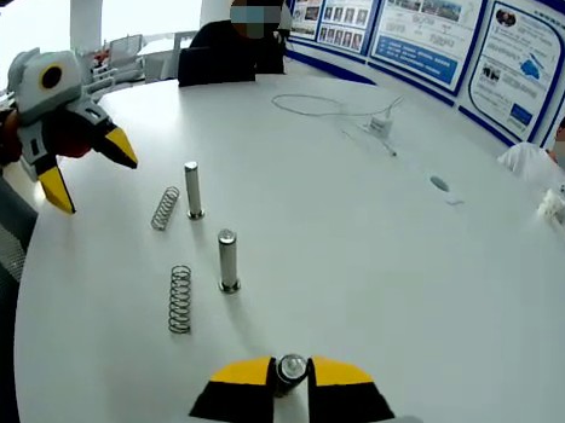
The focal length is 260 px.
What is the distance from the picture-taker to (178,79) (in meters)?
0.605

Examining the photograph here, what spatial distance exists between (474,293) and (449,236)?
8.7 centimetres

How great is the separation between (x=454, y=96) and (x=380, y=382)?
7.742ft

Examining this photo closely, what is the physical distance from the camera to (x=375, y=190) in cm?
32.3

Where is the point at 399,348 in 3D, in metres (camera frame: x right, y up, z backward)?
(0.092, -0.105, -0.162)

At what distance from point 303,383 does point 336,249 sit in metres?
0.128

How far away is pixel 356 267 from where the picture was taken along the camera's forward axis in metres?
0.220

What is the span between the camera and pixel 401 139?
0.500 metres

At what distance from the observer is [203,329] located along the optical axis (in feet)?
0.523

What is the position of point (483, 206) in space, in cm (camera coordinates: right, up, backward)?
(36.7, 2.1, -36.2)

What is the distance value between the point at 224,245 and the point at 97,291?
0.127 metres

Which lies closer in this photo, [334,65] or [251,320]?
[251,320]

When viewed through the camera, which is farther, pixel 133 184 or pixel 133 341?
pixel 133 184

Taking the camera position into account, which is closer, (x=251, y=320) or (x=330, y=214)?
(x=251, y=320)

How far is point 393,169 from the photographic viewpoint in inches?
14.96

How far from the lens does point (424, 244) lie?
25.6 cm

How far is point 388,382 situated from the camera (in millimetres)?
141

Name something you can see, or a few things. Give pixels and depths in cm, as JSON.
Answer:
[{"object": "spring", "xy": [292, 370], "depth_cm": 10.7}]
